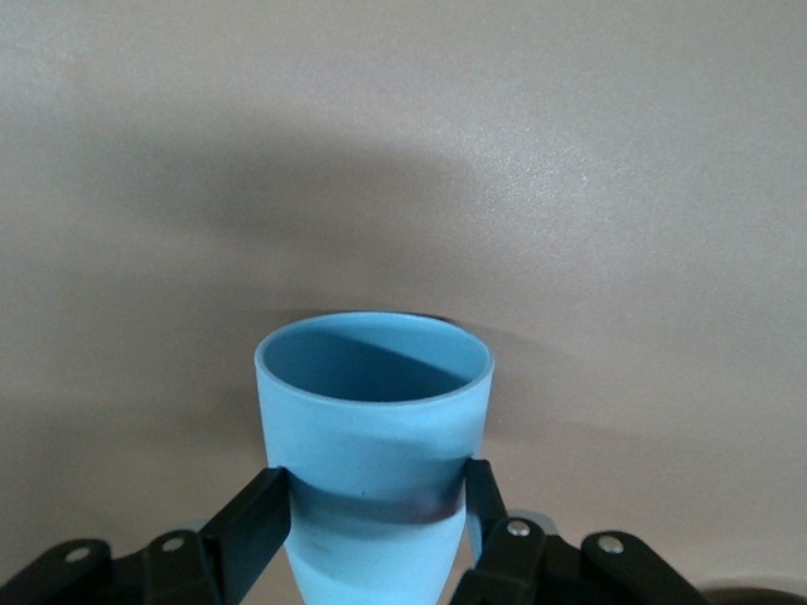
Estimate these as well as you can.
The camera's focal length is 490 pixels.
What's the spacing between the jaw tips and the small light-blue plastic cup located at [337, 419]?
4.6 cm
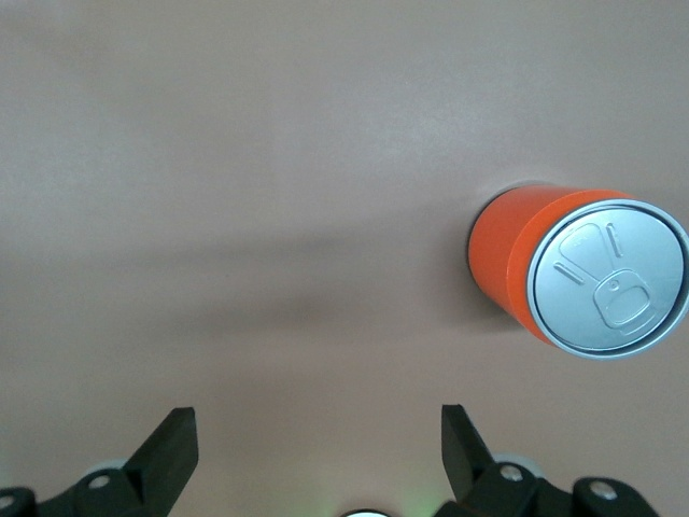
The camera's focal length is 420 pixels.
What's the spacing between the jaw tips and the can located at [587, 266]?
34.8 cm
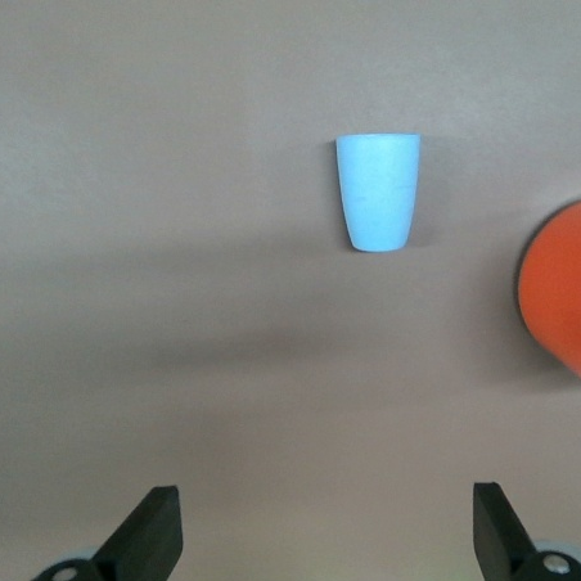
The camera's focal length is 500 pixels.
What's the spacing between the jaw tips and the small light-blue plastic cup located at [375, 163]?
32.4 cm
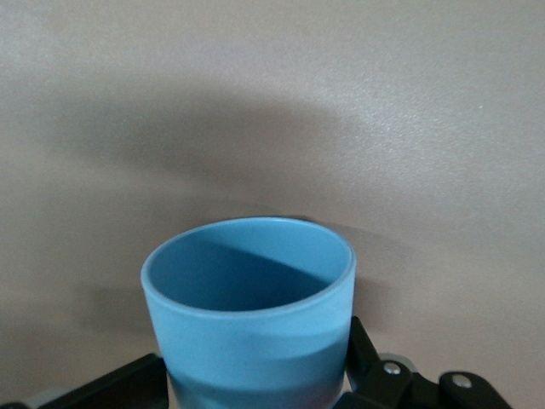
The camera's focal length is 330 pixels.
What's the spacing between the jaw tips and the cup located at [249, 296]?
1.8 cm
